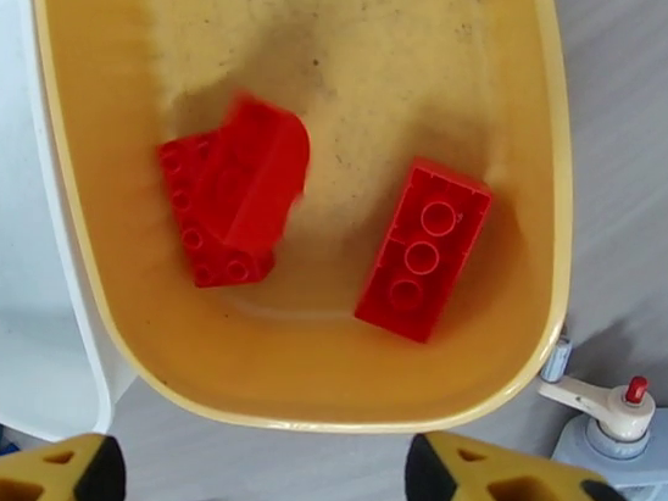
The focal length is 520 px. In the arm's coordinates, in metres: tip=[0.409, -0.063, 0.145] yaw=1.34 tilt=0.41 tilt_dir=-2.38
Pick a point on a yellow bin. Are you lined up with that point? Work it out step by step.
Yellow bin: pixel (533, 77)
Spot straight below the gripper: (375, 272)
Offset right in the image ≈ 0.050 m
Offset up in the image ≈ 0.073 m
Image right, in the arm's axes = (cos(yaw), sin(yaw)) = (cos(1.34), sin(1.34)) = (0.229, 0.973)
Image up, in the arm's axes = (-sin(yaw), cos(yaw)) = (-0.973, 0.229)
Move = offset right × image right + offset up × image up = 0.050 × (0.229, 0.973) + 0.073 × (-0.973, 0.229) = (-0.060, 0.065) m
Goal = tip + move = (0.409, -0.063) + (-0.060, 0.065) = (0.349, 0.002) m
Distance to move = √((-0.060)² + 0.065²) = 0.088 m
Lined up (within 0.02 m)? 0.088 ≥ 0.02, so no
